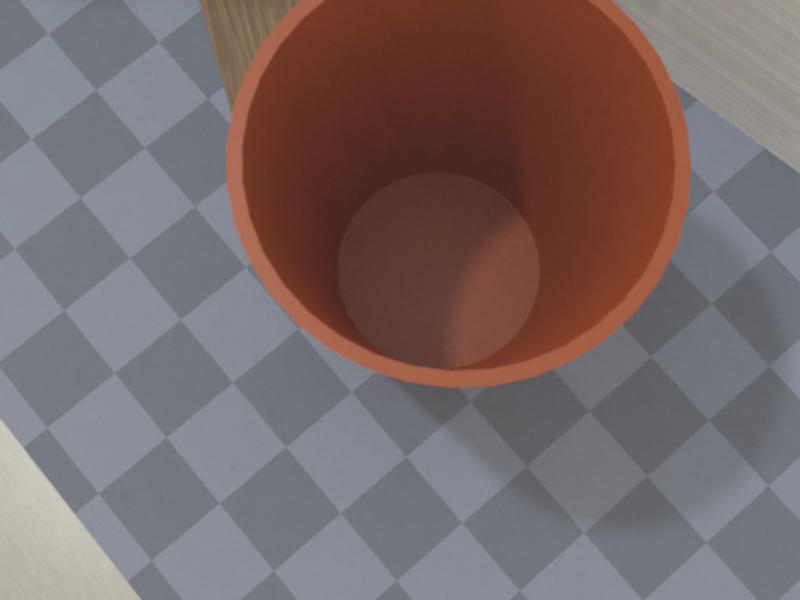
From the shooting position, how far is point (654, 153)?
0.691 feet

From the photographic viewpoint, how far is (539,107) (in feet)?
0.816

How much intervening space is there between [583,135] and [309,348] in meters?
0.097

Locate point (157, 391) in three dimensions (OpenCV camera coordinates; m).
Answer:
(-0.065, 0.025, 0.289)

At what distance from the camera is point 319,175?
0.256 meters

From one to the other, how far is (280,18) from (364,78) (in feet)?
0.266

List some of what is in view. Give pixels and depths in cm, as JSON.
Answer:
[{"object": "cup", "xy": [458, 180], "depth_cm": 29.7}]

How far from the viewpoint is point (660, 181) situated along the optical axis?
8.17 inches

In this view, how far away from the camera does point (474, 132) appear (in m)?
0.273

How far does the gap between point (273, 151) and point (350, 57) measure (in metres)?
0.028

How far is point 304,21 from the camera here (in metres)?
0.208

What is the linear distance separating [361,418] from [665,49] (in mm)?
131

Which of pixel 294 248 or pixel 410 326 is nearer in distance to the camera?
pixel 294 248

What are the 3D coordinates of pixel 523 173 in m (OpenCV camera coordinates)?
(0.032, -0.033, 0.278)

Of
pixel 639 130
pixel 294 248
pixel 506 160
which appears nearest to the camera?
pixel 639 130

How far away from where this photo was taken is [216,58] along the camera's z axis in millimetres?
308

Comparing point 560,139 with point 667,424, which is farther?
point 667,424

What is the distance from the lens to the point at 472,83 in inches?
9.92
